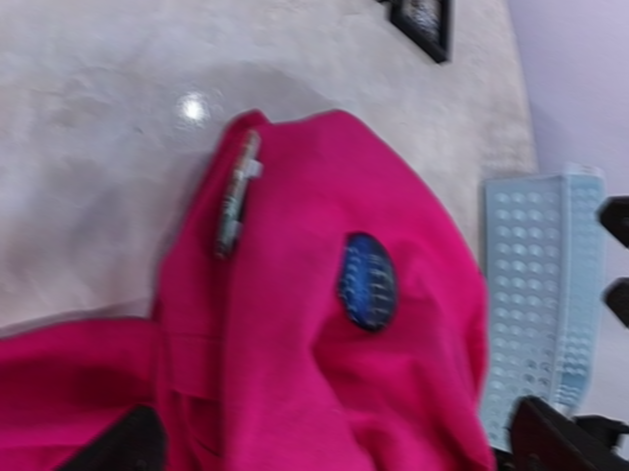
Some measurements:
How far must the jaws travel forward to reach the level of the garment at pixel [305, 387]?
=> Still 1.8 cm.
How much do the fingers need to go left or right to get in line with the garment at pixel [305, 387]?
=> Roughly 0.7 cm to the left for the garment at pixel [305, 387].
